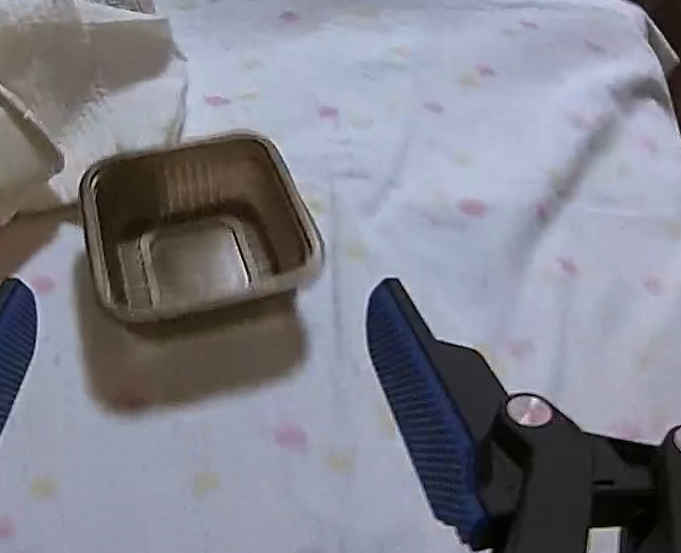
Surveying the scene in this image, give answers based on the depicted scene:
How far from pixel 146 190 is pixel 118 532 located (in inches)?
4.70

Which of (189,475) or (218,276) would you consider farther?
(218,276)

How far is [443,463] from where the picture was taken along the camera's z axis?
87mm

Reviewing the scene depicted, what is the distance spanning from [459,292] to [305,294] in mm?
55

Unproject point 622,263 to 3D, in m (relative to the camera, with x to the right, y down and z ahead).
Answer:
(0.117, 0.000, 0.232)

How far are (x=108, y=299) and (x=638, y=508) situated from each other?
149 millimetres

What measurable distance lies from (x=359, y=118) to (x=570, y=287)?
11.7 cm

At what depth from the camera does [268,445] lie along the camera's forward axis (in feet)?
0.584

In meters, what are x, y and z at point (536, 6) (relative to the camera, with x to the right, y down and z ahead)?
(0.116, -0.141, 0.304)

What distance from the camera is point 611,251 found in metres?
0.235

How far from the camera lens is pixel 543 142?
10.16 inches

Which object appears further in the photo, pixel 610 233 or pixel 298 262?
pixel 610 233

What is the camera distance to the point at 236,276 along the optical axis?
21.1 centimetres

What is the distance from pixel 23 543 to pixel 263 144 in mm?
154

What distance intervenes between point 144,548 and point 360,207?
0.472 feet

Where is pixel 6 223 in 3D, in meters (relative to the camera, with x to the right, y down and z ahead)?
(-0.127, -0.017, 0.208)

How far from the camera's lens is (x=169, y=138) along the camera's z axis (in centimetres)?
23.8

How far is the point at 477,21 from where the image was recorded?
29.5 centimetres

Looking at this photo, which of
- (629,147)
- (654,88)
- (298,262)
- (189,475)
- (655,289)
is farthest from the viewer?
(654,88)

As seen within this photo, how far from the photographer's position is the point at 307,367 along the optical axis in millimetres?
194

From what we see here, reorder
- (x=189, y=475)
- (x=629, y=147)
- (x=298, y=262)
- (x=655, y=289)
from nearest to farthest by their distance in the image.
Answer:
(x=189, y=475)
(x=298, y=262)
(x=655, y=289)
(x=629, y=147)

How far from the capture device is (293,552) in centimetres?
16.1

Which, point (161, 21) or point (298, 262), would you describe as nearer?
point (298, 262)
